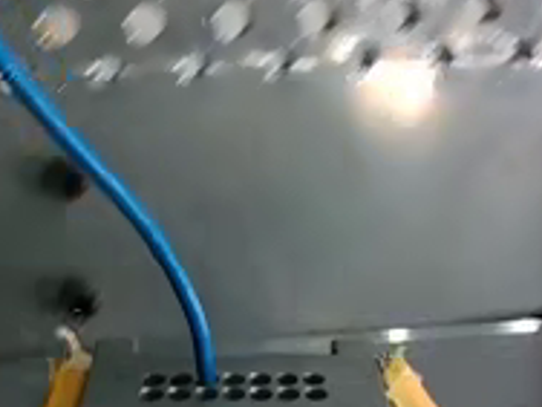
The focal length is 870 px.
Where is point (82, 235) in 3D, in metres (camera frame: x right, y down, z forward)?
(-0.045, 0.007, 0.204)

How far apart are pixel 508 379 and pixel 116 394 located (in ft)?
0.493

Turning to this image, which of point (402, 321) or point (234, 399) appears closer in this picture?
point (234, 399)

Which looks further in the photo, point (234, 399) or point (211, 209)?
point (211, 209)

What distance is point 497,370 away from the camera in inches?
9.23

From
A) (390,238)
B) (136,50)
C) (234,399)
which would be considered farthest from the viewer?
(390,238)

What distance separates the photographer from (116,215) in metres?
0.205

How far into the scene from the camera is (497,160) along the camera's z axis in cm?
22.2

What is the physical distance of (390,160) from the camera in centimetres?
21.6

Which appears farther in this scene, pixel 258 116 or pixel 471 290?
pixel 471 290

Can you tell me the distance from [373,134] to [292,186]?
0.91 inches

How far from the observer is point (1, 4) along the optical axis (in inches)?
7.52

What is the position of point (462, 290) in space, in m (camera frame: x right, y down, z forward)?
(0.050, 0.023, 0.227)

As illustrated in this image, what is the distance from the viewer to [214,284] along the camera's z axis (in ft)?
0.700

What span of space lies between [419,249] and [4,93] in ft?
0.354

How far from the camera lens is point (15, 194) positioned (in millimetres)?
199

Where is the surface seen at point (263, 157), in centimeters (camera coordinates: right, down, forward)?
(-0.2, -1.1, 21.0)

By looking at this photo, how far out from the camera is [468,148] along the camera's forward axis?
0.722 feet

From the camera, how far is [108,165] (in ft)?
0.664

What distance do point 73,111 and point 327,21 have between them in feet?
0.204

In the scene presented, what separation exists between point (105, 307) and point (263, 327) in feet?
0.132

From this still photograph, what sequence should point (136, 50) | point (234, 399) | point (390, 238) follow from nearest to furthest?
point (234, 399), point (136, 50), point (390, 238)
